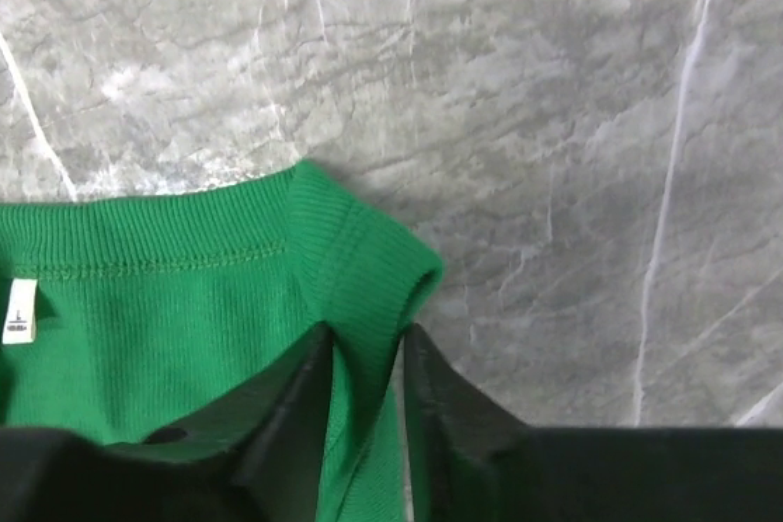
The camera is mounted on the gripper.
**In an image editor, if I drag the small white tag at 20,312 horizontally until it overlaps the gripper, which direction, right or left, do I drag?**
right

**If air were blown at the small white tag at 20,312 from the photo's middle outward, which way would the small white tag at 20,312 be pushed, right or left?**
left

